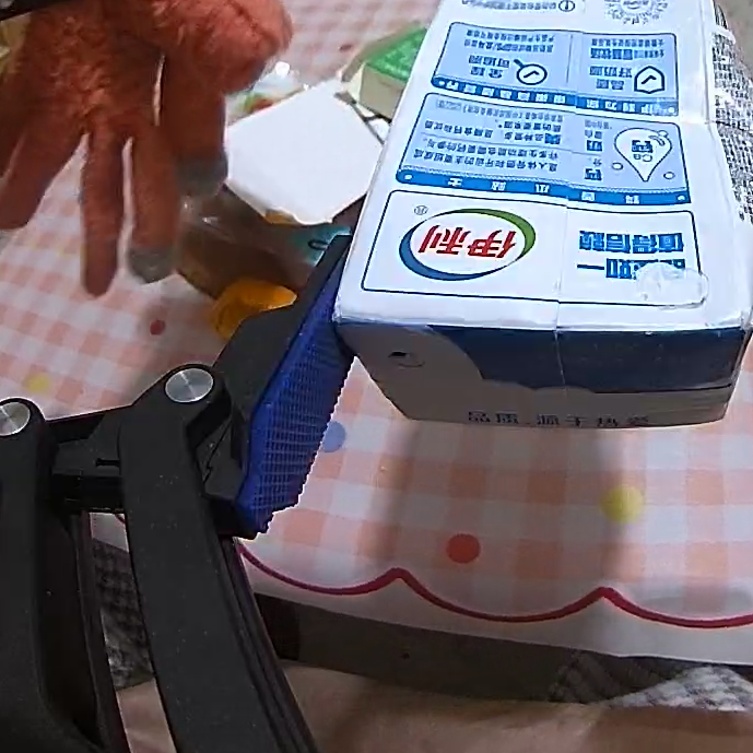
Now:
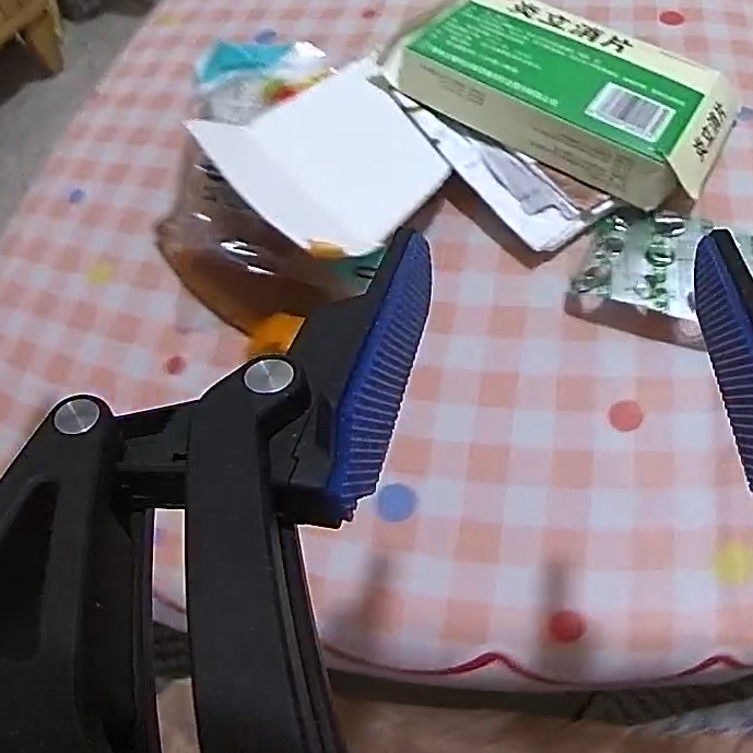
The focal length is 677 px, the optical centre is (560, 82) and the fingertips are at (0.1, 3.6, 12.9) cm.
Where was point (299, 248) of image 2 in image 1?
[260, 217]
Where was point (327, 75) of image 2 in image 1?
[299, 91]
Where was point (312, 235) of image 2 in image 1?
[269, 206]
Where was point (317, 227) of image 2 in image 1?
[275, 203]
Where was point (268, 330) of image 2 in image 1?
[234, 292]
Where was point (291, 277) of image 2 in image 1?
[252, 245]
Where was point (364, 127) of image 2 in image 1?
[327, 133]
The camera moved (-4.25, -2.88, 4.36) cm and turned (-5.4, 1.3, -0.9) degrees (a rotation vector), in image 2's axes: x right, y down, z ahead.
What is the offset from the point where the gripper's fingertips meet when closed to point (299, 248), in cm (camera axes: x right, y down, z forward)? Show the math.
Same point in image 1: (260, 217)
Lens distortion: significant, but it mostly cancels in the depth
Corrected for the turn = (260, 217) rotated by (5.4, -1.3, 0.9) degrees = (244, 148)
Disparity in y = 148 - 248 = -100 px
Pixels from centre = 148 - 82 = 66 px
Depth = (focal length * move down - pixels from centre * move ahead) / disparity = (677 * (-2.88) - 66 * 4.36) / (-100) = (-1949.76 - 287.76) / (-100) = -2237.52 / (-100) = 22.4 cm
Right of the camera ≈ -9.3 cm
Down from the camera ≈ 5.9 cm
Offset = (right, down, depth) - fingertips = (-9.3, 5.9, 22.4) - (0.1, 3.6, 12.9) = (-9.4, 2.3, 9.5) cm
Between the fingers? no
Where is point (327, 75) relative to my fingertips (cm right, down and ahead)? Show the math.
Same point in image 1: (299, 91)
Lens distortion: small
Corrected for the turn = (299, 91) rotated by (5.4, -1.3, 0.9) degrees = (281, 23)
Disparity in y = 23 - 75 = -52 px
Pixels from centre = 23 - 82 = -59 px
Depth = (focal length * move down - pixels from centre * move ahead) / disparity = (677 * (-2.88) - (-59) * 4.36) / (-52) = (-1949.76 - (-257.24)) / (-52) = -1692.52 / (-52) = 32.5 cm
Right of the camera ≈ -11.7 cm
Down from the camera ≈ -0.3 cm
Offset = (right, down, depth) - fingertips = (-11.7, -0.3, 32.5) - (0.1, 3.6, 12.9) = (-11.8, -3.9, 19.6) cm
Between the fingers? no
